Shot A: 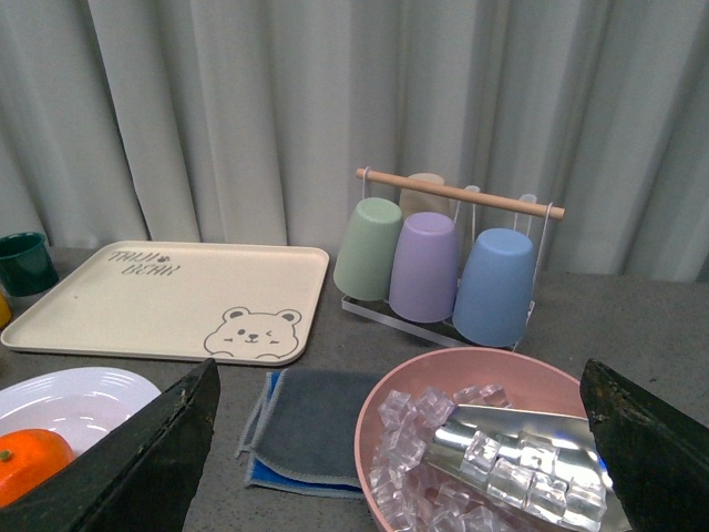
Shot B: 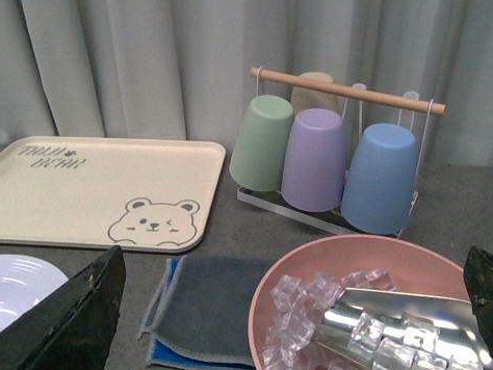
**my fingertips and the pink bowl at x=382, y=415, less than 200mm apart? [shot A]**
No

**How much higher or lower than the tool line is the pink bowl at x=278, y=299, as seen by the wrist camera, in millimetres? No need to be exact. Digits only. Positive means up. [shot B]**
-206

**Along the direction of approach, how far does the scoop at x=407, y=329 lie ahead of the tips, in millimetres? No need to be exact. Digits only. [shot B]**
130

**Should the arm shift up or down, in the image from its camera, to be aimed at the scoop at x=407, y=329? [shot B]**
down

